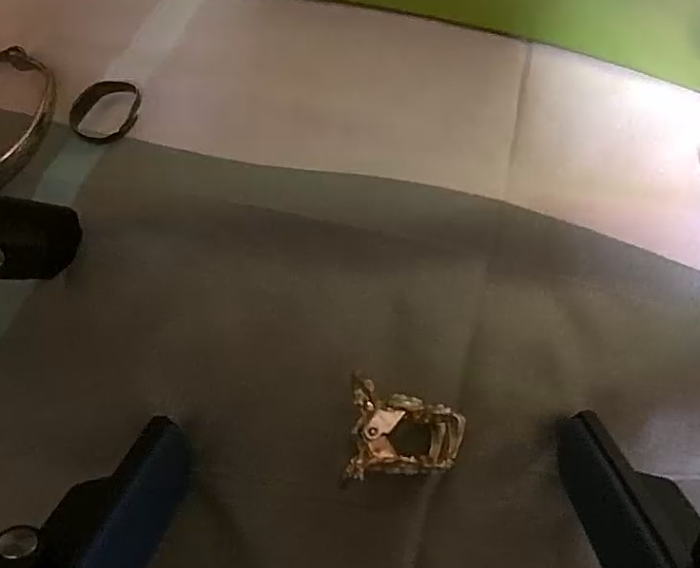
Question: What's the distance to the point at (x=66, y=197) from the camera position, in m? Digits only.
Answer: 0.142

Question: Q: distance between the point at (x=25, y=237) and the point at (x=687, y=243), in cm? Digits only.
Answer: 15.6

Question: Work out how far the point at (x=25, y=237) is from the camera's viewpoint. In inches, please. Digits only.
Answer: 4.4

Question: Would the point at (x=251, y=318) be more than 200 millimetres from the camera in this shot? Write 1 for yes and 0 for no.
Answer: 0

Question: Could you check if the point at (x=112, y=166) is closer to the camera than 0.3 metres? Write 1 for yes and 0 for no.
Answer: 1

